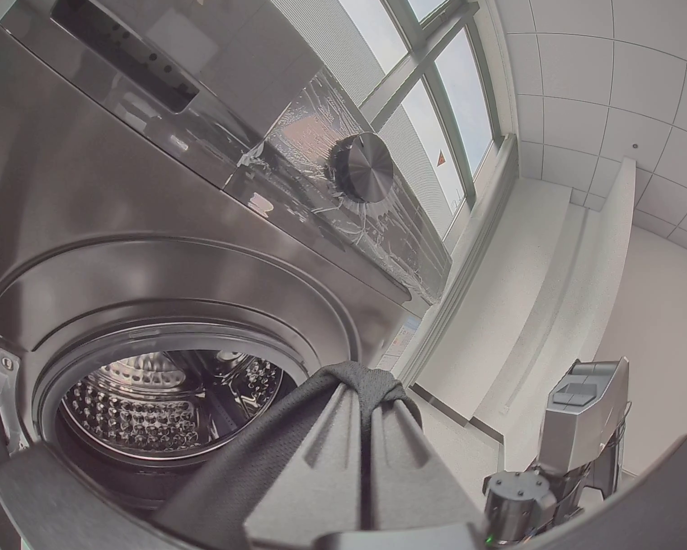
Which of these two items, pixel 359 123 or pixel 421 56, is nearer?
pixel 359 123

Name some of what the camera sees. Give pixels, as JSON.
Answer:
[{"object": "drum", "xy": [152, 407]}, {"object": "cloth", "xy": [366, 381]}]

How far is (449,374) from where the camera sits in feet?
7.160

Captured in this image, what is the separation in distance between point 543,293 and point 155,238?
2898mm

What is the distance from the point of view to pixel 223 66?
0.093 m

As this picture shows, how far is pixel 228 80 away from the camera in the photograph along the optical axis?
0.324ft

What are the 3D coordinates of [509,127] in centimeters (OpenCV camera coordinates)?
(167.7, -148.5, 176.9)

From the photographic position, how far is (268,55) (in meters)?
0.107

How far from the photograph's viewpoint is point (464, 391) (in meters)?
2.043

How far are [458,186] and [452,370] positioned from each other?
1.814 metres

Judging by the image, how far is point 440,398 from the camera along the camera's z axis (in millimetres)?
2159

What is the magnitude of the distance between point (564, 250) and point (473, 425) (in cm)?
215.8

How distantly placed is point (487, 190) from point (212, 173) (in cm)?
237.5

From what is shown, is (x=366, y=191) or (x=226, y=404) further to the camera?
(x=226, y=404)

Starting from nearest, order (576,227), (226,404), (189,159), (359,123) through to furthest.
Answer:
(189,159) < (359,123) < (226,404) < (576,227)

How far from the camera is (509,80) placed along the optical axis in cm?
128.5

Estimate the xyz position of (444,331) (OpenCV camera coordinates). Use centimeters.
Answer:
(103.2, 60.2, 228.6)

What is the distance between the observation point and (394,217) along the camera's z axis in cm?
24.1
